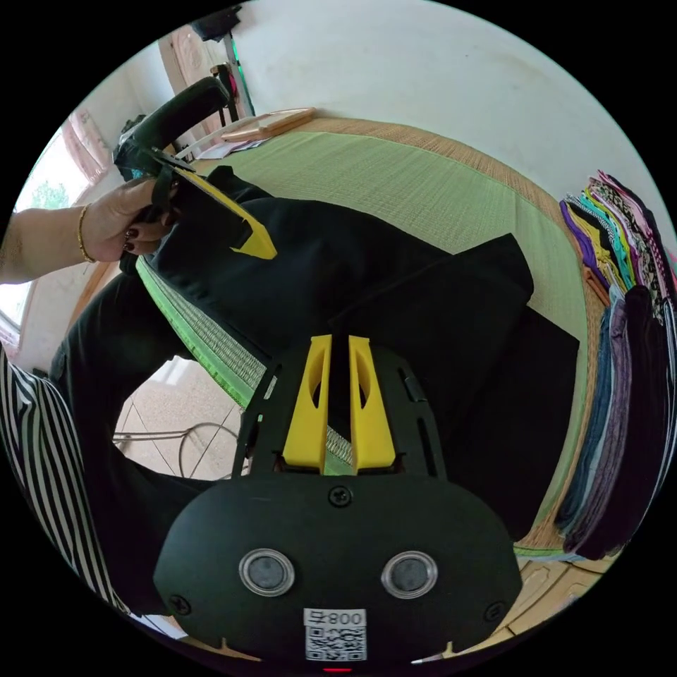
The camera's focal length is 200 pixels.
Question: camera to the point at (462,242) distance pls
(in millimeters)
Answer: Close to 283 millimeters.

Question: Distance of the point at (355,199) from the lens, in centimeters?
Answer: Roughly 31.6 centimeters.

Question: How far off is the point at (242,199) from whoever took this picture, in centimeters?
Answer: Approximately 30.8 centimeters.

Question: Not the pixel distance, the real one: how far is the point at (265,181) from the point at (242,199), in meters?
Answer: 0.132 meters

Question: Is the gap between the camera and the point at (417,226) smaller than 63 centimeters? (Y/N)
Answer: Y

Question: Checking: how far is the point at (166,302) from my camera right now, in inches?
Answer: Estimated at 10.0 inches.

